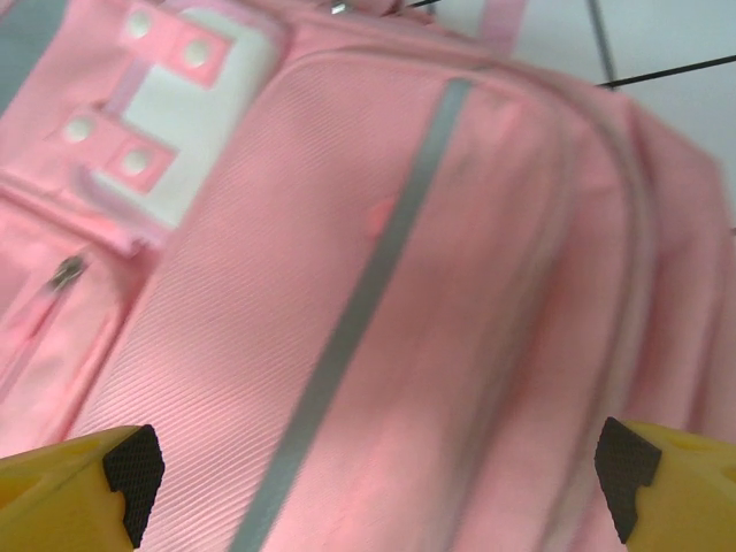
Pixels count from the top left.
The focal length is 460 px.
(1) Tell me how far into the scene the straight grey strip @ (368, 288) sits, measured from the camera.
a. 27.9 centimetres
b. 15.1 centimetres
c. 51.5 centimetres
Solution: b
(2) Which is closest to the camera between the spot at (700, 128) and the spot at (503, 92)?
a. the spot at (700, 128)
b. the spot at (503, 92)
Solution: b
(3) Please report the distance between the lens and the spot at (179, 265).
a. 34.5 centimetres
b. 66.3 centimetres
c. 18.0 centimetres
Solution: c
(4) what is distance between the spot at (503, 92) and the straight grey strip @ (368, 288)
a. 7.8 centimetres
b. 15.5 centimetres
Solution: a
